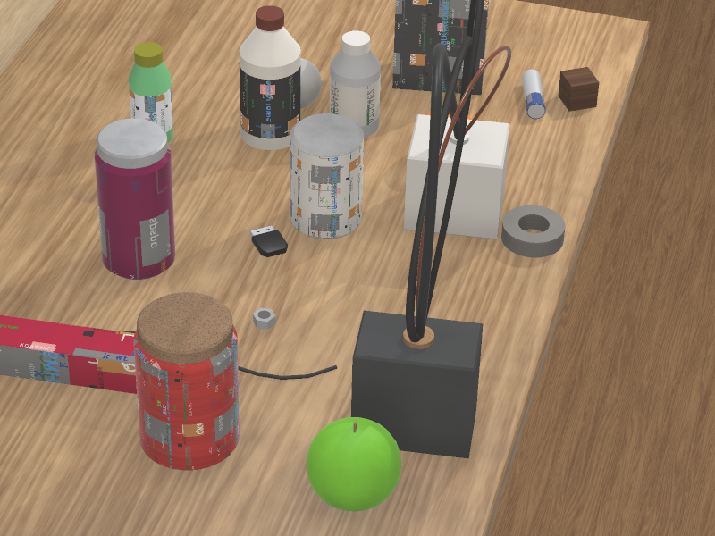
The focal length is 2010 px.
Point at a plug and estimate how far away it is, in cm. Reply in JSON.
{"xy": [268, 241], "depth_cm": 202.7}
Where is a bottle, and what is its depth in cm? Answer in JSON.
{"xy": [151, 87], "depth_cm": 212.1}
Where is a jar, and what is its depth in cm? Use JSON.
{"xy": [187, 381], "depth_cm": 170.4}
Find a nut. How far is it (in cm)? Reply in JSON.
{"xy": [264, 318], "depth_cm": 194.4}
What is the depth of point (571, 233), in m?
2.06
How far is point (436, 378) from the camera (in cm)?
174.1
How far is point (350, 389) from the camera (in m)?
1.87
